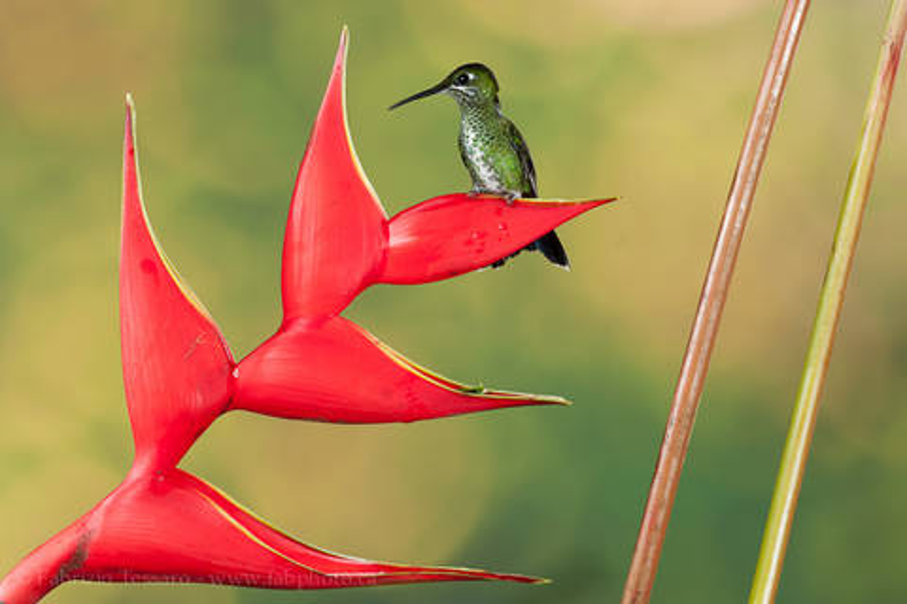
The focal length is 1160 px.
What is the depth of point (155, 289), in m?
0.426
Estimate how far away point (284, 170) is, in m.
0.542
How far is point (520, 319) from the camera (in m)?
0.572
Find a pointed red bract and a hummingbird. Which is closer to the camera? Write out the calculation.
Pointed red bract: at (165, 336), depth ≈ 42.6 cm
Hummingbird: at (492, 146), depth ≈ 54.2 cm
Compare the depths: 42.6 < 54.2
Closer to the camera: pointed red bract
